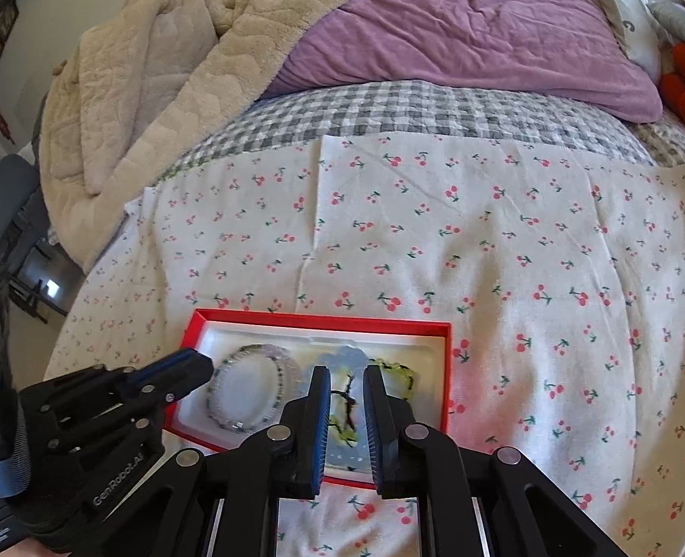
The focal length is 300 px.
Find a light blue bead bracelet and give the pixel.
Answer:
(346, 358)

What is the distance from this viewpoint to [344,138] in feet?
0.990

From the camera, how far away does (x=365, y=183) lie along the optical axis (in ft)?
0.933

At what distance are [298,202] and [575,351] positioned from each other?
287mm

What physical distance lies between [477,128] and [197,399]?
372 mm

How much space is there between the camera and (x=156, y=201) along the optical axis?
0.404m

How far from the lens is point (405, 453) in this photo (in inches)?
2.60

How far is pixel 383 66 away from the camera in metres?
0.401

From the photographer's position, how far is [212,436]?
0.517 feet

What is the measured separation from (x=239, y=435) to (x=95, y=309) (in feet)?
1.254

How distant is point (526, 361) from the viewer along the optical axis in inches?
6.61

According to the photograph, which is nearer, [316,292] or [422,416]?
[422,416]

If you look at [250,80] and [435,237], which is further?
[250,80]

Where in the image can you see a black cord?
[395,370]

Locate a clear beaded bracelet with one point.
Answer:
[222, 375]

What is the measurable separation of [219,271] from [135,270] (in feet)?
0.601

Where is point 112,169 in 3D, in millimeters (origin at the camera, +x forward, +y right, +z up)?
(483, -503, 248)

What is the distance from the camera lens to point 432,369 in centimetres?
15.8

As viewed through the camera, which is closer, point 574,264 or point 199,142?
point 574,264

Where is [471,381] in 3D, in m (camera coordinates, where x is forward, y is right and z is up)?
(0.180, 0.087, -0.068)
